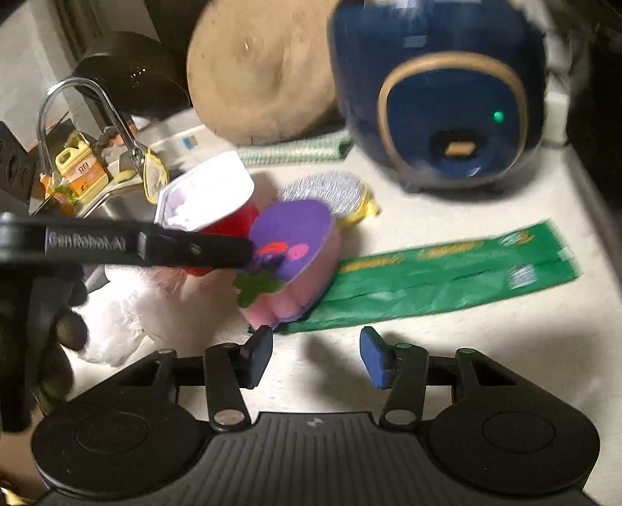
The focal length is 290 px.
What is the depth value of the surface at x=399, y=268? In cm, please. 18.9 centimeters.
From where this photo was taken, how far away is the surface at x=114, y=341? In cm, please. 21.8 centimeters.
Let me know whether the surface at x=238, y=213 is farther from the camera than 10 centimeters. Yes.
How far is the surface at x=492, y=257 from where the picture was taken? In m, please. 0.170 meters.
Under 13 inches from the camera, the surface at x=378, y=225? Yes.
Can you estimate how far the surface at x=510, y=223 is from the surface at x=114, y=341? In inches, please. 14.7 inches.
